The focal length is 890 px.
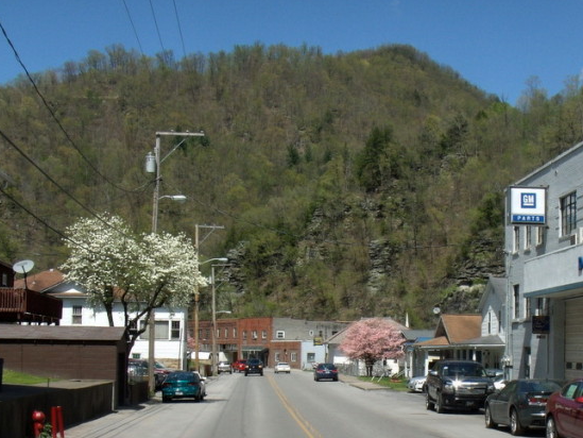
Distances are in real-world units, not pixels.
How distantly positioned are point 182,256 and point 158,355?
38.4 metres

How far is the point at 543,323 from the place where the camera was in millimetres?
31851

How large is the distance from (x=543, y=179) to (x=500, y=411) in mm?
13075

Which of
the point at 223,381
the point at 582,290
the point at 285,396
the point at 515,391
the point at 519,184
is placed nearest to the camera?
the point at 515,391

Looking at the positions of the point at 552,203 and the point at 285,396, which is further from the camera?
the point at 285,396

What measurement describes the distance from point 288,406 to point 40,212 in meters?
24.4

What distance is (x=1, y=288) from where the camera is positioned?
115 ft

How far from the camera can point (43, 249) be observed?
52.3 meters

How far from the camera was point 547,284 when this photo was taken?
29.6 m

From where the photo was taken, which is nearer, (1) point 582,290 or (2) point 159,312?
(1) point 582,290

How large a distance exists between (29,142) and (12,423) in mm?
47051

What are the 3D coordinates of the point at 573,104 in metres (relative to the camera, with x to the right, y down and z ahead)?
(24.93, -10.07, 77.51)

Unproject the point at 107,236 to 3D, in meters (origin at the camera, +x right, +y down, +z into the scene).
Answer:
(-8.30, 0.79, 40.72)

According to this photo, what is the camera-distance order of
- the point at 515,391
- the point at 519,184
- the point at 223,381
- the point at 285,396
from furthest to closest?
the point at 223,381, the point at 285,396, the point at 519,184, the point at 515,391

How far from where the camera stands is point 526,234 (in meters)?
36.8

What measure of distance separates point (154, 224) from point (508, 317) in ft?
53.5

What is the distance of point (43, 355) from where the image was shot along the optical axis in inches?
1337

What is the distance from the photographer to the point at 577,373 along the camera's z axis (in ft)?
98.1

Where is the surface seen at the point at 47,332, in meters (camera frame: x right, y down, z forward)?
(-9.20, 4.26, 34.07)

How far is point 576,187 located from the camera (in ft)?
99.8

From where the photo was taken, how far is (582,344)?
29498 millimetres

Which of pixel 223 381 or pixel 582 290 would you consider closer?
pixel 582 290

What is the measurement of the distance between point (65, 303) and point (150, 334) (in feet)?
94.5
